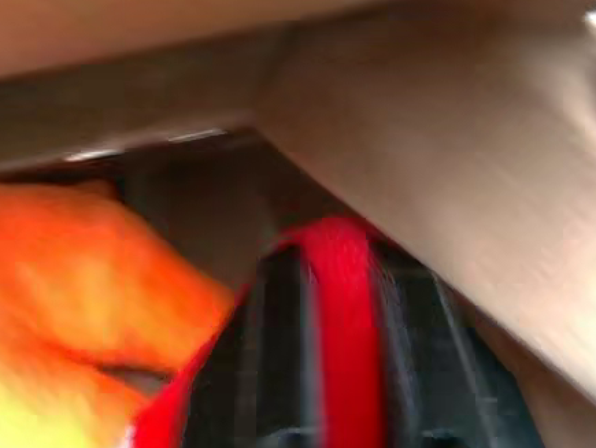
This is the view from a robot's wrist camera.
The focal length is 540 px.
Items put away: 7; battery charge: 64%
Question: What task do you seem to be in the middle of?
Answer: I seem to be reaching into a drawer or similar tight space that holds some brightly coloured items, though the exact goal isn't clear.

Question: Give an estimate of the distance between the spot at (343, 341) and the point at (367, 297). Give it in centimetres. Answer in JSON.
Answer: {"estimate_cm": 0.8}

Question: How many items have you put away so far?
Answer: I have put away 7 items so far.

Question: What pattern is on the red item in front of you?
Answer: Black and red stripes or panels

Question: How far is the spot at (343, 341) from me, looking through this camera in centimetres? Answer in JSON.
Answer: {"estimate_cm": 7.2}

Question: Estimate how far from the lens the point at (522, 425) is. Give it in centimetres. Answer in JSON.
Answer: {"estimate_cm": 6.2}

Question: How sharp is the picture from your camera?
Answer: The picture is quite blurry, with smeared detail throughout.

Question: The point at (445, 326) is less than 9 cm from camera, true? Answer in JSON.
Answer: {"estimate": true}

